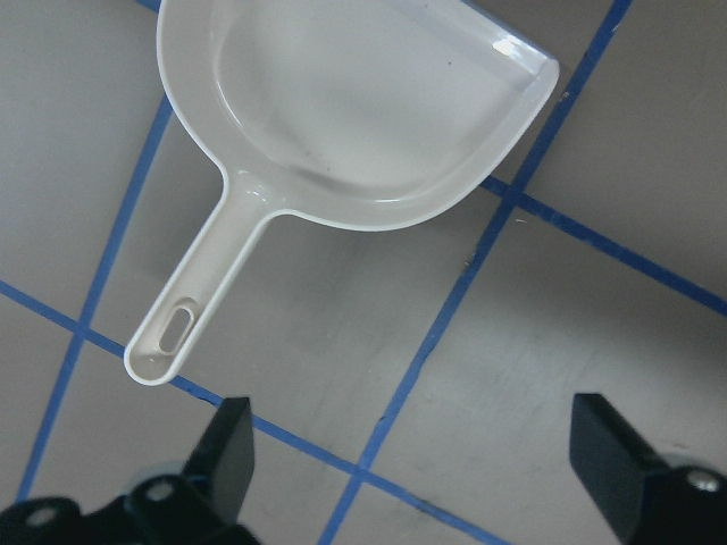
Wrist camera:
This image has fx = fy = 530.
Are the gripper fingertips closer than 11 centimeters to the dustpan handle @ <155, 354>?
no
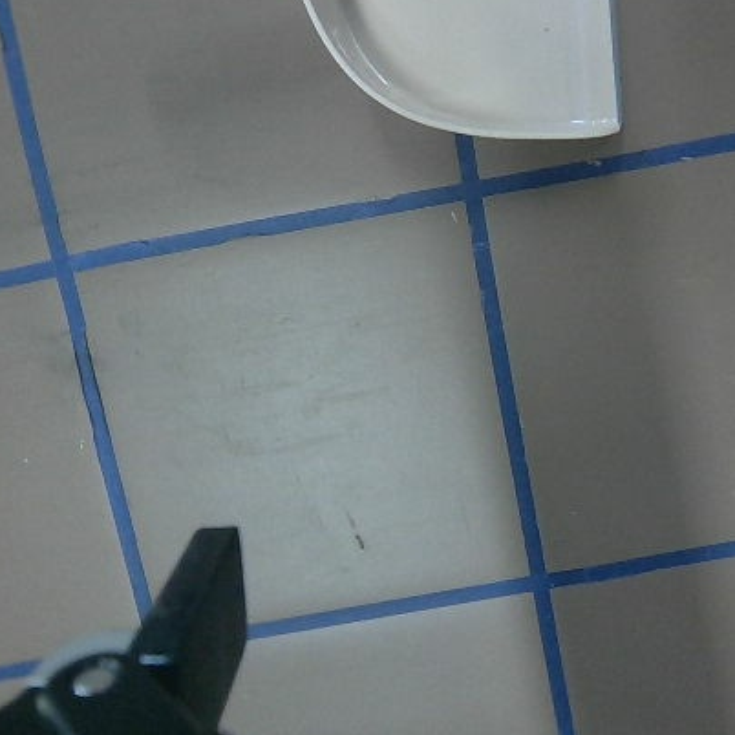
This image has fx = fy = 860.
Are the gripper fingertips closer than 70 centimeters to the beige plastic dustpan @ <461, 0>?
yes
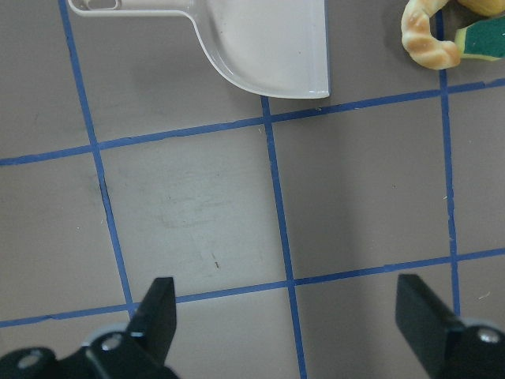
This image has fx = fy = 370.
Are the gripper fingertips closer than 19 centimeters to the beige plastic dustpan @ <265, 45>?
no
